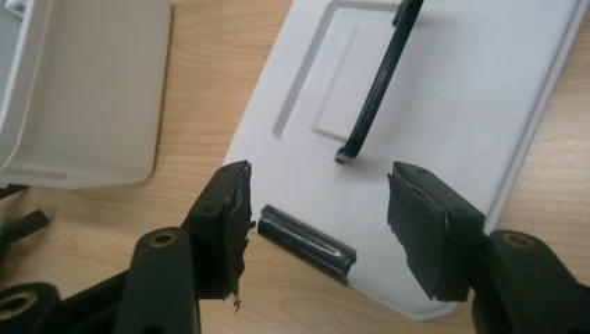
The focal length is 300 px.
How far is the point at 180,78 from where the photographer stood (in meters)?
0.317

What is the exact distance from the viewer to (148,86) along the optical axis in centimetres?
30.1

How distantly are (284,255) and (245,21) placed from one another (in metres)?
0.220

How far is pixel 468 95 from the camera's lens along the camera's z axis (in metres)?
0.166

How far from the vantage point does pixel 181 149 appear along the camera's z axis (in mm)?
295

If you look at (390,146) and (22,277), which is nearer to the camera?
(390,146)

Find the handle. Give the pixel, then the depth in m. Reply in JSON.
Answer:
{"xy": [380, 77], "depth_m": 0.151}

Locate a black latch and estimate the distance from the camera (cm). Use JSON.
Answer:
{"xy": [306, 242], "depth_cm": 18.7}

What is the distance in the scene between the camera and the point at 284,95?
22.0 centimetres

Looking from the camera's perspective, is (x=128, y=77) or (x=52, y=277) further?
(x=52, y=277)

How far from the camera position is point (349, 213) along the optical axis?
0.594 feet

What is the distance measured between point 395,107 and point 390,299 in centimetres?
11.0

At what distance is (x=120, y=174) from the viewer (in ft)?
0.898

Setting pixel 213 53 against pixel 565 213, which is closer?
pixel 565 213

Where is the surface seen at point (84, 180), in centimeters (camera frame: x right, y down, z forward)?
(-19.8, 1.3, 28.2)

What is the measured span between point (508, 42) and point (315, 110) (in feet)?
0.381

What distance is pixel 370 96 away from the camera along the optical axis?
151mm

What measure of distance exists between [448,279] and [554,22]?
162 mm

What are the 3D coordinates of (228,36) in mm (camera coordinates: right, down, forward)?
(-65, -128, 297)
